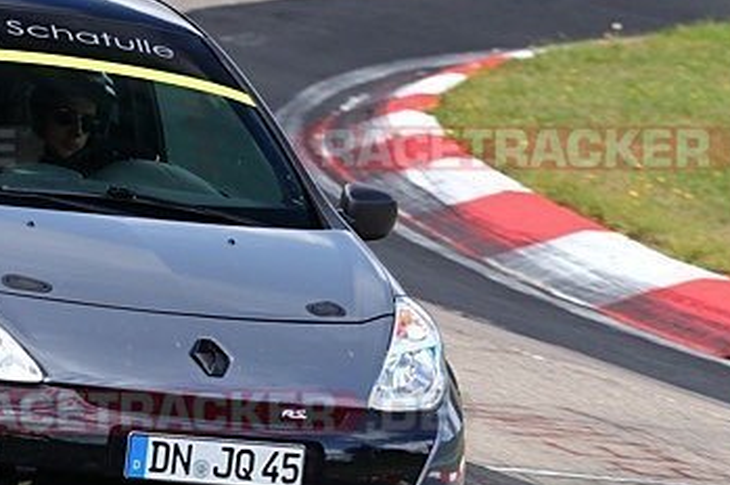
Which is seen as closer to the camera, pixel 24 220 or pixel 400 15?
pixel 24 220

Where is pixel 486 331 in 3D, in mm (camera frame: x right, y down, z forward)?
(471, 345, 22418)

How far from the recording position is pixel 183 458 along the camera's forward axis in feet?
43.1

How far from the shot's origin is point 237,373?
13398 millimetres

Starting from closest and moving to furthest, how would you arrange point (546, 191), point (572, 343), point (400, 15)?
1. point (572, 343)
2. point (546, 191)
3. point (400, 15)

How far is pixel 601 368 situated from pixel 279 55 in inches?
459

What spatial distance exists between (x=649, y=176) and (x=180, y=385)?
1510 centimetres

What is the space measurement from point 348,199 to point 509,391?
15.4 ft

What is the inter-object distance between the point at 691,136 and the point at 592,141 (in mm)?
672

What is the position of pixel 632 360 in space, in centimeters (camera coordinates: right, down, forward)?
(103, 46, 2225)

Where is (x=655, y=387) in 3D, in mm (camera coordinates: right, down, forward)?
(1076, 538, 21391)

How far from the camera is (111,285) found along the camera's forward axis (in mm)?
13716

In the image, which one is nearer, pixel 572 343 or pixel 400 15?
pixel 572 343

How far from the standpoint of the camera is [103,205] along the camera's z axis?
1471 cm

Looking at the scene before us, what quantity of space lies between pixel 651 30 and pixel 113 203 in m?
22.8

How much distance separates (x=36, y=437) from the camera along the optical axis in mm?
13010

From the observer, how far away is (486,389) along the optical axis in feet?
66.9

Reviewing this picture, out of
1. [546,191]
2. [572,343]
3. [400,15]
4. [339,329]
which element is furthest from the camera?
[400,15]

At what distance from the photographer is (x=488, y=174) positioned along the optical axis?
27.6 meters

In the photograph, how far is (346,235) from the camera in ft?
50.6

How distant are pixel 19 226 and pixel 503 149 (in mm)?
14716

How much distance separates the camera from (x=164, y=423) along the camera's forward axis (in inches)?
517
